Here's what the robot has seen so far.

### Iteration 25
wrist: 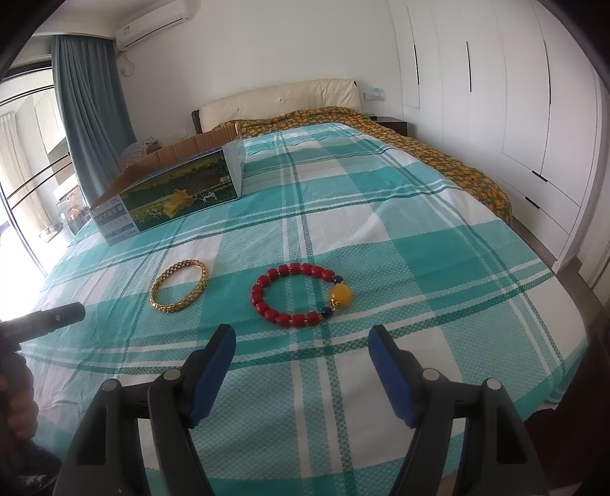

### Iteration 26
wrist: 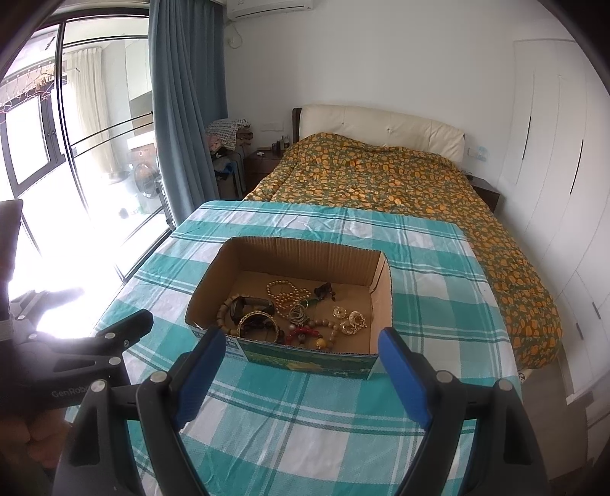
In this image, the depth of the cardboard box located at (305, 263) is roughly 440 mm.
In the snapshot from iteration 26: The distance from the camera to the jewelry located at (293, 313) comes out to 394 mm.
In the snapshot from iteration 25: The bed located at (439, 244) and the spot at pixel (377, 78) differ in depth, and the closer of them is the bed located at (439, 244).
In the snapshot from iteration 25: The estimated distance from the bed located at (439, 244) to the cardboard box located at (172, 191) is 347 mm.
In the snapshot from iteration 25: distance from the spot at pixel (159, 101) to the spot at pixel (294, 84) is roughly 1477 mm
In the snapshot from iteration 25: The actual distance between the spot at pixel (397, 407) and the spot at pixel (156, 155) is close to 574 mm.
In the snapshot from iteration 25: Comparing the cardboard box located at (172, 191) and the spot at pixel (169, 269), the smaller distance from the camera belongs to the spot at pixel (169, 269).
